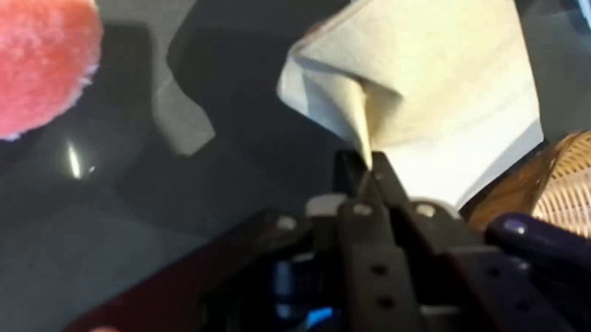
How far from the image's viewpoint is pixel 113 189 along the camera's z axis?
0.707ft

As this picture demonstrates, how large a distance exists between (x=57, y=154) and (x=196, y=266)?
4.84 inches

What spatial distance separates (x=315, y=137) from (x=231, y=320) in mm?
183

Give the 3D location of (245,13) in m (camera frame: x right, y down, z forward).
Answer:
(-0.024, -0.073, 0.256)

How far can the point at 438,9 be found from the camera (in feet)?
0.486

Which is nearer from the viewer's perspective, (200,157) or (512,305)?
(512,305)

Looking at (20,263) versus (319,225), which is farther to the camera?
(20,263)

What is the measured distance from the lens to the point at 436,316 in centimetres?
9.9

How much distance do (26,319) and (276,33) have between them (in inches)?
6.52

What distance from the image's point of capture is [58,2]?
0.470 ft

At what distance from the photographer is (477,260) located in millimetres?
104

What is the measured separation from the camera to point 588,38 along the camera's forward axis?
46.2cm

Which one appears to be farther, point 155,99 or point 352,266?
point 155,99

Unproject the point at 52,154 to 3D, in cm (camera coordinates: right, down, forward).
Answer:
(-9.2, -0.4, 20.1)

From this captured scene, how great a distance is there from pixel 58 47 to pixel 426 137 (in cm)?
11.0

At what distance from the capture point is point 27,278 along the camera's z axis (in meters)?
0.195

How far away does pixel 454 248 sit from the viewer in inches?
4.36

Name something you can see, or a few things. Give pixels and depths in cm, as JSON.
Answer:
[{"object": "beige folded napkin", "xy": [438, 67], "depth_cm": 15.7}]
